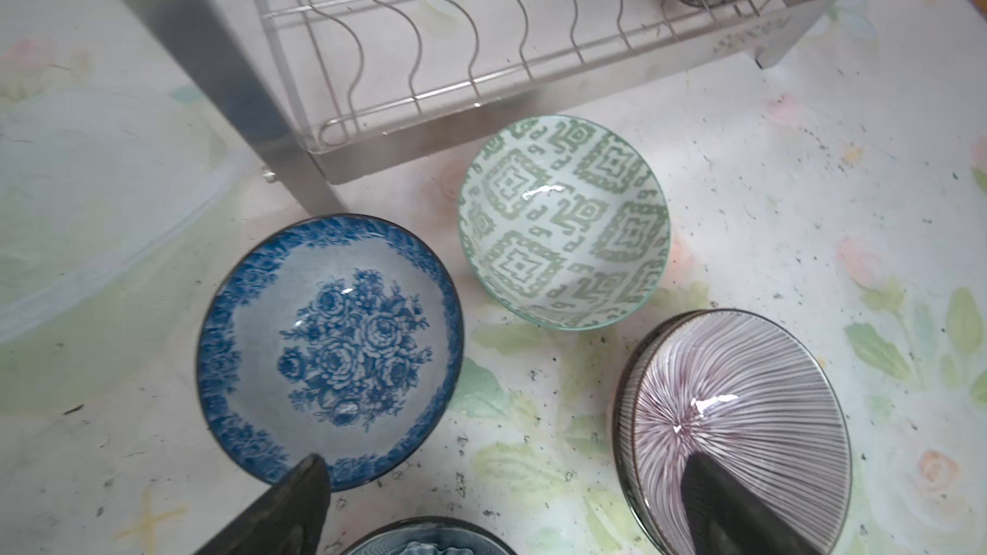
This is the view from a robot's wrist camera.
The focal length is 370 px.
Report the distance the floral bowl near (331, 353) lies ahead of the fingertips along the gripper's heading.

approx. 10.9 centimeters

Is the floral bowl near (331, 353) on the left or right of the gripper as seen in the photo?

left

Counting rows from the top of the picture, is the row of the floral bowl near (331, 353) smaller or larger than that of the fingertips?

smaller

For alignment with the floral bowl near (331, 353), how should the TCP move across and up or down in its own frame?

left 10.0 centimeters, down 4.7 centimeters

